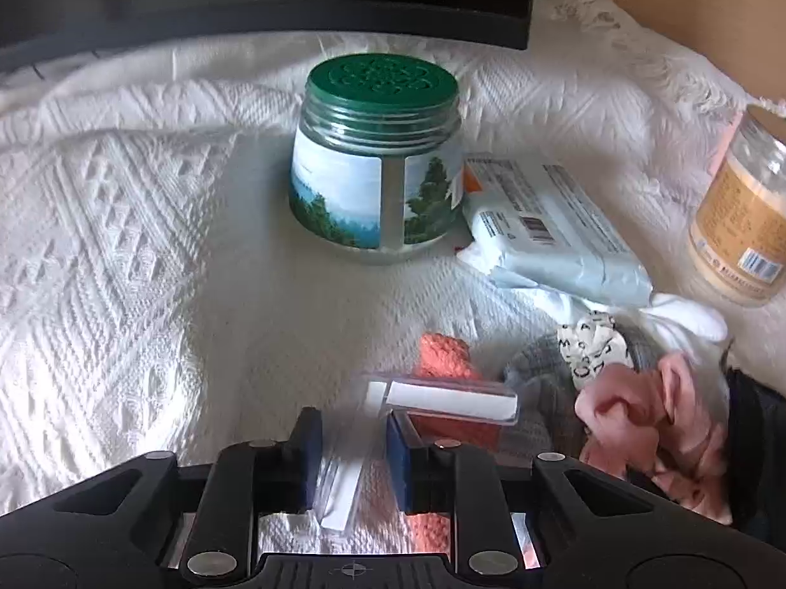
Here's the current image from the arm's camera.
Ignore everything else; how wide is the green-lidded jar? No need to be exact.
=> Approx. 73 millimetres
Who is nearer to the camera, the pink scrunchie or the green-lidded jar?
=> The pink scrunchie
